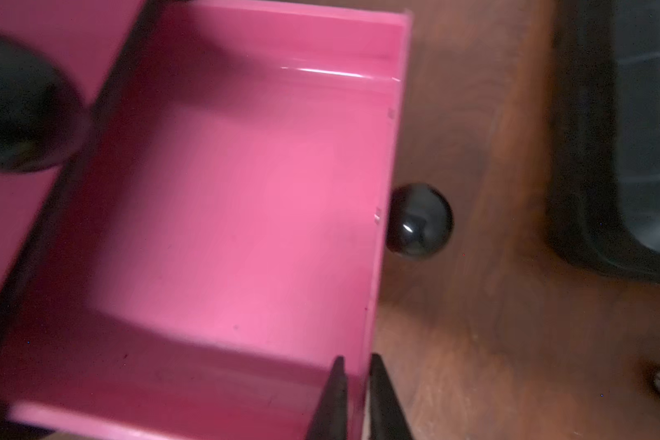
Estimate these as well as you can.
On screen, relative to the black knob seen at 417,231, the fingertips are lower.
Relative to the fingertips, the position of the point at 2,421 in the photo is lower.
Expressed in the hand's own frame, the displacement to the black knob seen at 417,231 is 1.0 inches right, 1.1 inches up and 1.7 inches forward.
